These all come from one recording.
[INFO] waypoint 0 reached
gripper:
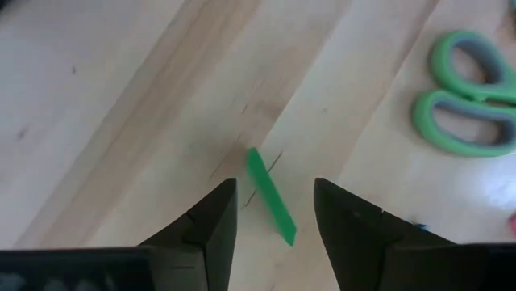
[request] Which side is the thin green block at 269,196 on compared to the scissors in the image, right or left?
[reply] Left
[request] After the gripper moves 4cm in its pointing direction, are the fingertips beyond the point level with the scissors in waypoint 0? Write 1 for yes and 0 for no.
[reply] 0
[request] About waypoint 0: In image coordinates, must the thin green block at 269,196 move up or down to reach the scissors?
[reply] Up
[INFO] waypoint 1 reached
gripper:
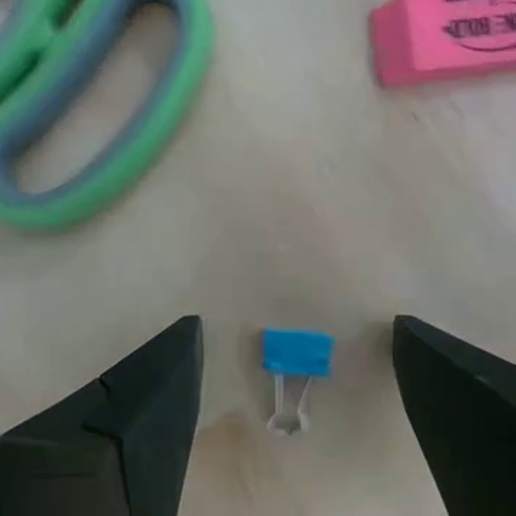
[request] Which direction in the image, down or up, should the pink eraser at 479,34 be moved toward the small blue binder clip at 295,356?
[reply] Down
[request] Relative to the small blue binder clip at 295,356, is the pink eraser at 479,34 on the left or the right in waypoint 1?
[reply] Right
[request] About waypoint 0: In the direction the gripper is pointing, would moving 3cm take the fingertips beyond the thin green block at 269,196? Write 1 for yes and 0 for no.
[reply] 1
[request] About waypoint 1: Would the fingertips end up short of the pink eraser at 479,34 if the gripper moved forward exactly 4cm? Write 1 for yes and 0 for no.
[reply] 0
